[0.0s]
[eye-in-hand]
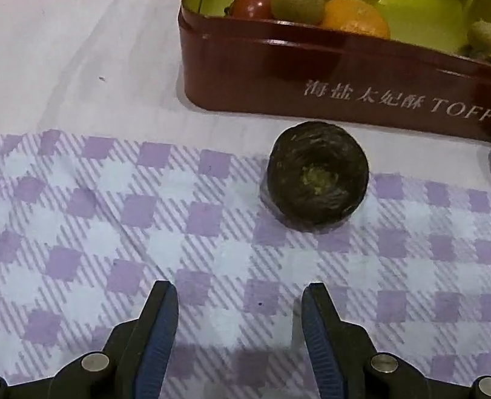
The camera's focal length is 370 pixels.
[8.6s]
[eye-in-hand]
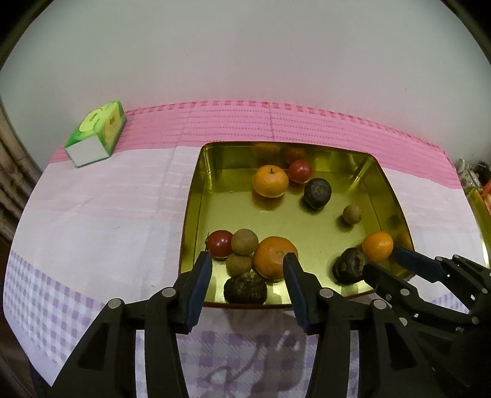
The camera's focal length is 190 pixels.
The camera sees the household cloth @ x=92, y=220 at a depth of 20.5 cm.
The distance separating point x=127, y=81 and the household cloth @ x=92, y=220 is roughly 32.9 cm.
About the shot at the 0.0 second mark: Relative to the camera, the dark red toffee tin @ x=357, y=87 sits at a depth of 15.0 cm.
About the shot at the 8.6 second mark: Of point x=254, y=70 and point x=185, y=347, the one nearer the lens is point x=185, y=347.
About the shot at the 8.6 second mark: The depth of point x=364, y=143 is 30.9 cm.
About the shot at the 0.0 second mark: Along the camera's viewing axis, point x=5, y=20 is 19.7 cm out.
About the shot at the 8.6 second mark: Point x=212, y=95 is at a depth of 35.0 cm.
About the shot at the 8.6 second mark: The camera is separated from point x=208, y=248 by 17.7 cm.
